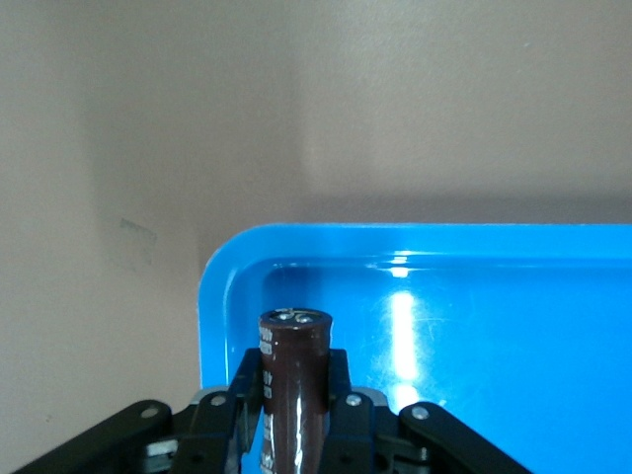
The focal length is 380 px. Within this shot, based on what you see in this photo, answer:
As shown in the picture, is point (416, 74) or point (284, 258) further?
point (416, 74)

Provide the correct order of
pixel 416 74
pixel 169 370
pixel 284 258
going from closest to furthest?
pixel 284 258
pixel 416 74
pixel 169 370

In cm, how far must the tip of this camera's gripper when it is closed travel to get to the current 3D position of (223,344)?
3.6

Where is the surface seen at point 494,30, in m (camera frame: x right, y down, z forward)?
(0.082, -0.099, 0.178)

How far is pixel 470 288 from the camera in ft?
0.635

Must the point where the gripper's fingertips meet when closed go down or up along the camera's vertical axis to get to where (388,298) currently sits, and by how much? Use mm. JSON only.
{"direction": "up", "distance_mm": 33}

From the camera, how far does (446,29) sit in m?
0.178

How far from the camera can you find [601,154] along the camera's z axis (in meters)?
0.185

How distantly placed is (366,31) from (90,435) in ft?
0.620

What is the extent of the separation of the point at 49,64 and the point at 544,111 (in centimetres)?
24.0

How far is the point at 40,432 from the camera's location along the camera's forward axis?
0.688 ft

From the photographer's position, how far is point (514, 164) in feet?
0.612

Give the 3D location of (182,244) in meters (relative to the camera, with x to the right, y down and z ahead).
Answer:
(-0.069, 0.002, 0.194)

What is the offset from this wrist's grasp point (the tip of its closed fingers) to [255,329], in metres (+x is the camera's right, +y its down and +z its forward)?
(-0.022, -0.018, 0.027)

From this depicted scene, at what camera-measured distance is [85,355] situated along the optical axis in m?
0.203

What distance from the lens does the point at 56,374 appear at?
205mm

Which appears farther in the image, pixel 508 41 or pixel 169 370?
pixel 169 370

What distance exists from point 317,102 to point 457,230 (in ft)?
0.292

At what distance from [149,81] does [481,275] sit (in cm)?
18.9

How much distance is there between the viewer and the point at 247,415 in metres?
0.127

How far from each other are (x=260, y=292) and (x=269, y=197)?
47 mm

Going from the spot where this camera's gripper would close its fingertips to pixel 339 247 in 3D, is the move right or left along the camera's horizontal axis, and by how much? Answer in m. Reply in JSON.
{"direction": "right", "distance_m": 0.019}

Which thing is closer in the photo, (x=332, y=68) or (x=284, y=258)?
(x=284, y=258)

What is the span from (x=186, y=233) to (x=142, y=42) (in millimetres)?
93

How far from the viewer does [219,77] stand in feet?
0.600

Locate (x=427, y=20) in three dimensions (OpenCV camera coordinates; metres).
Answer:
(0.051, -0.104, 0.178)

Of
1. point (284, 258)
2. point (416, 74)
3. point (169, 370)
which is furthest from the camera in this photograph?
point (169, 370)
